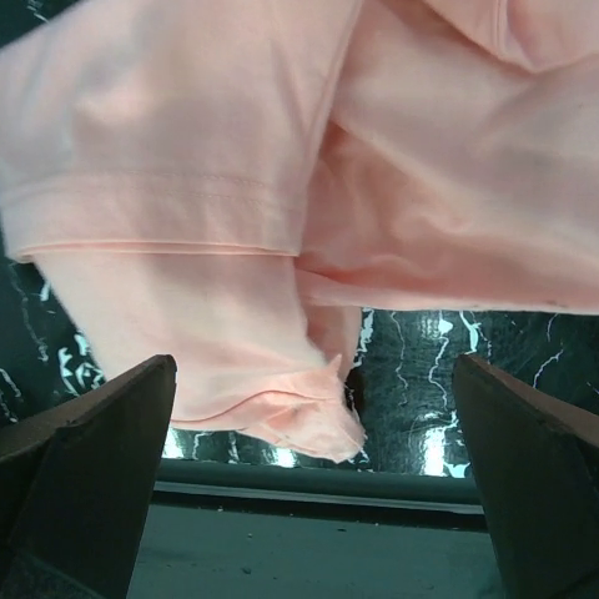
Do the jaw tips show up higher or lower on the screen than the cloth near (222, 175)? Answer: In the picture, the jaw tips appear lower than the cloth near (222, 175).
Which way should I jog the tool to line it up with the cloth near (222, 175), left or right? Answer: My answer: left.
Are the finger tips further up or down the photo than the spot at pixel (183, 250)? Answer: The finger tips are further down in the photo.
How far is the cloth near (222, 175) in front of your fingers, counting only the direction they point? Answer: 66 mm in the pointing direction.
